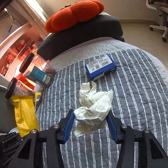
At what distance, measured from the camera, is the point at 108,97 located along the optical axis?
10.6cm

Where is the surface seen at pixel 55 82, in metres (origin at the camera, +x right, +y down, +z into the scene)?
(-0.120, -0.006, 0.323)

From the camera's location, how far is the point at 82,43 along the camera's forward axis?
39.9 cm

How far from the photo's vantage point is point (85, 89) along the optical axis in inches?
5.70

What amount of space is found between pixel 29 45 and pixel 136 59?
1.361m

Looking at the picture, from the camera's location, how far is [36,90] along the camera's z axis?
387 millimetres

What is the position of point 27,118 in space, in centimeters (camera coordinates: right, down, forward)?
(-13.9, 7.8, 14.2)

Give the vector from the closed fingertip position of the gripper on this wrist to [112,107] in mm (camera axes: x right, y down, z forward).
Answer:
(63, 15, 69)

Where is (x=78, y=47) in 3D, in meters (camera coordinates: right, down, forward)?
(-0.033, -0.191, 0.392)

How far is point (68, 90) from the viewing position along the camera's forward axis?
0.281 m

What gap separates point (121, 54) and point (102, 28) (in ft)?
0.632

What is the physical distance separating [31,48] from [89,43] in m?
1.115

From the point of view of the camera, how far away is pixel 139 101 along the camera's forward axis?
6.66 inches

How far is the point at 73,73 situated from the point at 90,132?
0.765 ft

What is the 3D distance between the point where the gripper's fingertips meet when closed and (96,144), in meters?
0.115

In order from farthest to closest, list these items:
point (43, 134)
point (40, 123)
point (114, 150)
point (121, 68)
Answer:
point (40, 123) → point (121, 68) → point (114, 150) → point (43, 134)

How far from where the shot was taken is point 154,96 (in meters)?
0.153

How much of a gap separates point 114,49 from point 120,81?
0.499 ft

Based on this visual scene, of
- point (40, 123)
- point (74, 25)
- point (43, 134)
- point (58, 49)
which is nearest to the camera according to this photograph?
point (43, 134)

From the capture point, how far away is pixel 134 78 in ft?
0.679

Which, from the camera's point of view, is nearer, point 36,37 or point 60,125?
point 60,125

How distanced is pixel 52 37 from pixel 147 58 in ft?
1.621

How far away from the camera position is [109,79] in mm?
239

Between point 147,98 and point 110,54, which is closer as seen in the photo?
point 147,98

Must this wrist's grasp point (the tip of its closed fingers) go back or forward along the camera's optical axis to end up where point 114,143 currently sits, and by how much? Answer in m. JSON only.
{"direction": "forward", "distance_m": 0.019}

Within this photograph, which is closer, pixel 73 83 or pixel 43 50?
pixel 73 83

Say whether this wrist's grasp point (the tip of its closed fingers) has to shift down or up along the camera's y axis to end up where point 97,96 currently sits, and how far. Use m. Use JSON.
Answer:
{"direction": "up", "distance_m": 0.028}
